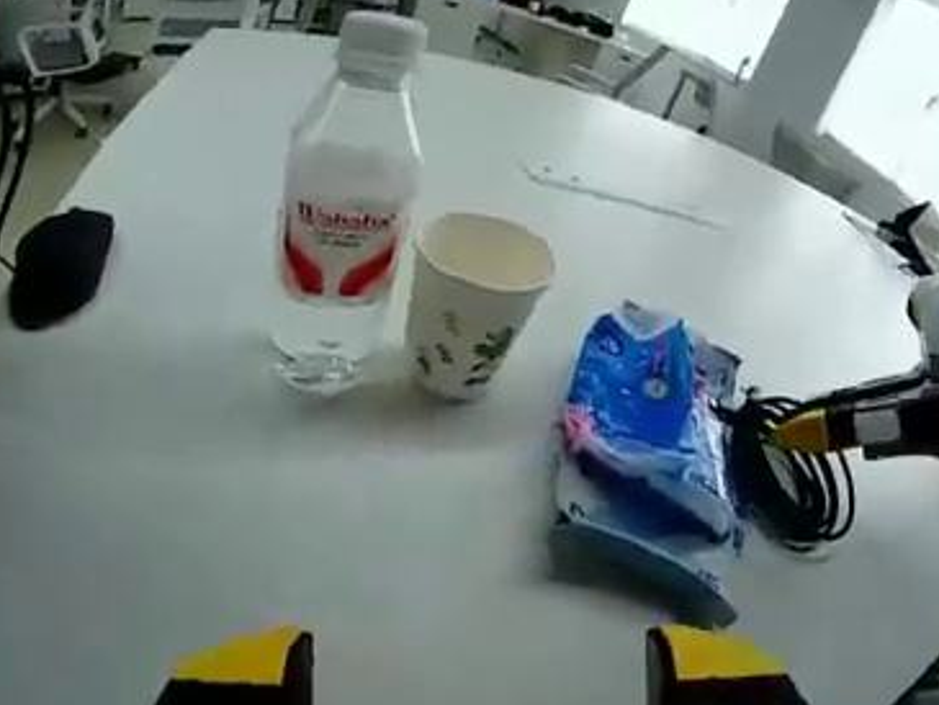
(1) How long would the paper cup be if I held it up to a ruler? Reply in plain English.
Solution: It comes to about 9.6cm.
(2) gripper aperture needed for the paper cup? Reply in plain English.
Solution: The paper cup: about 5.7cm.
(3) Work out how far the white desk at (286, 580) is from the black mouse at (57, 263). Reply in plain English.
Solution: It's about 22.7cm.
